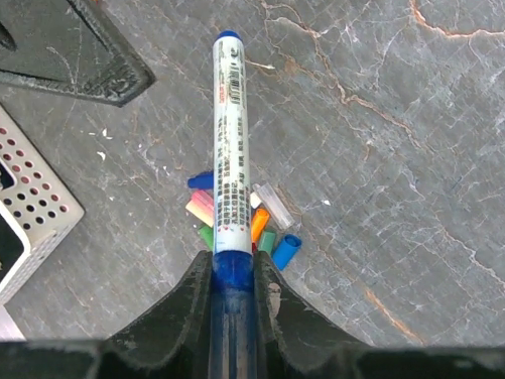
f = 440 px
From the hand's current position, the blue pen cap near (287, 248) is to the right.
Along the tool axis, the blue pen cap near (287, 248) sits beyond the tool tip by 118 millimeters.
